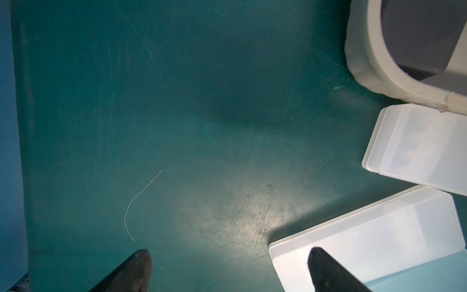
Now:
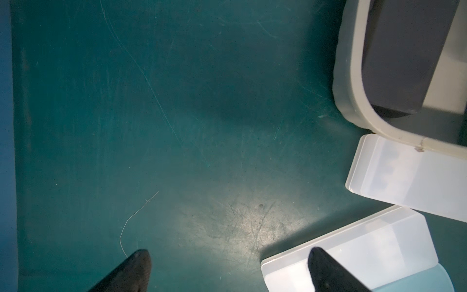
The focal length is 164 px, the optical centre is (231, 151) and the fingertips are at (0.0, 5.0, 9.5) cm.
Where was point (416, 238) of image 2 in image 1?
[440, 220]
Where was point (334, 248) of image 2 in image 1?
[348, 229]
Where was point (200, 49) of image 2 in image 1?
[205, 15]
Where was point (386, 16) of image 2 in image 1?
out of view
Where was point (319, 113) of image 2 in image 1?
[335, 83]
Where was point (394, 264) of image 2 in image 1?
[415, 248]
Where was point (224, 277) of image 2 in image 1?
[230, 260]
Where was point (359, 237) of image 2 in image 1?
[376, 218]
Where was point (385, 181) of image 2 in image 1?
[409, 157]
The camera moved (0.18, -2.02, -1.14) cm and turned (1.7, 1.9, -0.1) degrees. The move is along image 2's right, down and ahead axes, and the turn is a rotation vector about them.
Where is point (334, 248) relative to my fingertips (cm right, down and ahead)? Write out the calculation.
Same point in image 1: (348, 229)
Lens distortion: small, but non-square pixels can throw off triangulation
Depth by eye ≈ 20.0 cm
Right of the camera ≈ 12.7 cm
Down from the camera ≈ 11.1 cm
Offset = (right, down, depth) − fingertips = (12.7, 11.1, 20.0) − (0.0, 5.0, 9.5) = (12.7, 6.1, 10.5) cm
Is that point where the fingertips would close? no
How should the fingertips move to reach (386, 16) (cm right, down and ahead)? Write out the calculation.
Same point in image 1: out of view, so can't triangulate
Depth by eye ≈ 15.2 cm
Right of the camera ≈ 14.4 cm
Down from the camera ≈ -11.8 cm
Offset = (right, down, depth) − fingertips = (14.4, -11.8, 15.2) − (0.0, 5.0, 9.5) = (14.4, -16.8, 5.7) cm
Is that point where the fingertips would close? no
